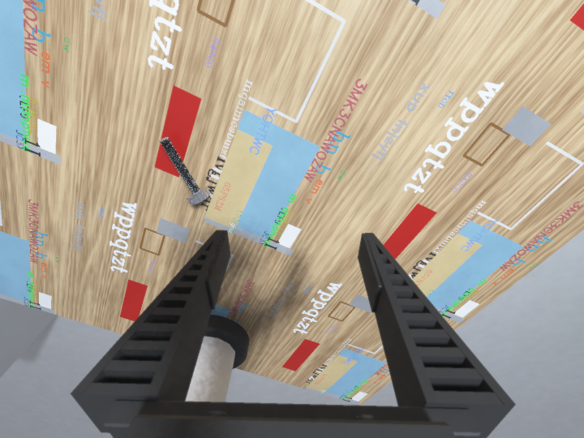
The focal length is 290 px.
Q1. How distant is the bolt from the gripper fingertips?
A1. About 14.0 centimetres.

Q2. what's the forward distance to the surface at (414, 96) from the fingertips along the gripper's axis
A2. About 11.3 centimetres.

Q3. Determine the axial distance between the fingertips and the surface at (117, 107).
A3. About 11.8 centimetres.

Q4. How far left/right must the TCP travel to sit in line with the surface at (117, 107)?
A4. Left by 13.6 centimetres.

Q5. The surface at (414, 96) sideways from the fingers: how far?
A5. Right by 8.5 centimetres.

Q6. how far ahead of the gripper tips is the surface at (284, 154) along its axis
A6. About 11.5 centimetres.

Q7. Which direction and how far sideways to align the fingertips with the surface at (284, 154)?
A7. Left by 0.9 centimetres.

